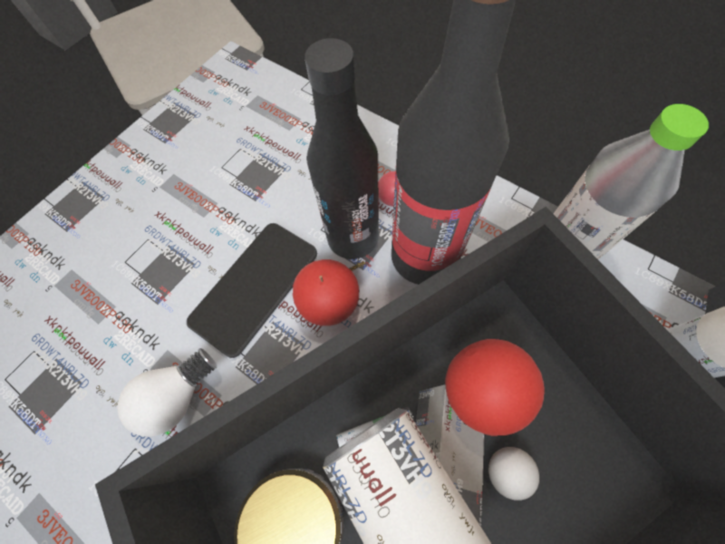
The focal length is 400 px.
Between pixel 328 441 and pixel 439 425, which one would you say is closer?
pixel 439 425

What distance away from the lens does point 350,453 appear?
0.235 metres

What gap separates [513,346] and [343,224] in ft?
0.598

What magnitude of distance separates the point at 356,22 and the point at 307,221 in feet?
6.075

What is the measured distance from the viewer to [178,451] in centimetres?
26.1

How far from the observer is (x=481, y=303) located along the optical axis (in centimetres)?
41.5

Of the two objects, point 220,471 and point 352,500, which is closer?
point 352,500

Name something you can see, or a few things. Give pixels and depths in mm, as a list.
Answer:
- bottle [342,153]: 298 mm
- bulb [162,395]: 343 mm
- phone [251,290]: 426 mm

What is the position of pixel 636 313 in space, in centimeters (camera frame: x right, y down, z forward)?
(19.7, 3.0, 28.5)

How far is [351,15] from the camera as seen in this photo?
1939 mm

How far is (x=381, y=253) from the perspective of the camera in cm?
44.6

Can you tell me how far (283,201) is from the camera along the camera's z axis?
1.572ft

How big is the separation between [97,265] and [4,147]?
1.817 meters

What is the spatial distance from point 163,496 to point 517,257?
0.351 m

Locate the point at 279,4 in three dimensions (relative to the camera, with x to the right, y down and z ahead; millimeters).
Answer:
(-417, -1342, 1995)

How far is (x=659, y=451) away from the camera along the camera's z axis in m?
0.340

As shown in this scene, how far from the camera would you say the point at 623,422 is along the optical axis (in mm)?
364

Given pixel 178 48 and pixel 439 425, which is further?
pixel 178 48
